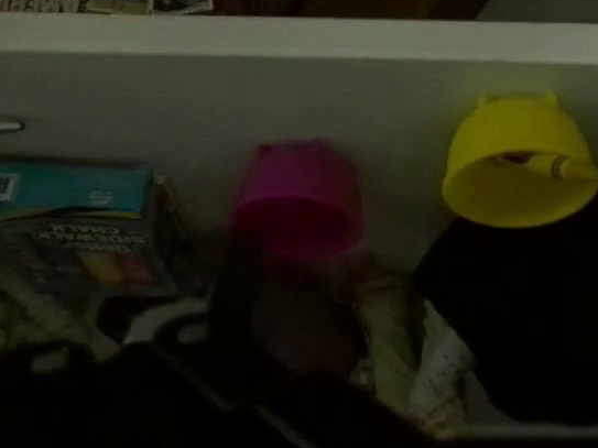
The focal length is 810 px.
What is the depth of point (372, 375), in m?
0.443
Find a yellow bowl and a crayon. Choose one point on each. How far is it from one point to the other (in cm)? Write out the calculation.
Yellow bowl: pixel (515, 129), depth ≈ 30.2 cm
Crayon: pixel (558, 166), depth ≈ 29.7 cm
Gap across the image ≈ 2.0 cm
Depth gap = 30.2 − 29.7 = 0.5 cm
Total distance = √(gap across the image² + depth gap²) = √(2.0² + 0.5²) = 2.1 cm
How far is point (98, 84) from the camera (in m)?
0.336
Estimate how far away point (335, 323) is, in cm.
44.9
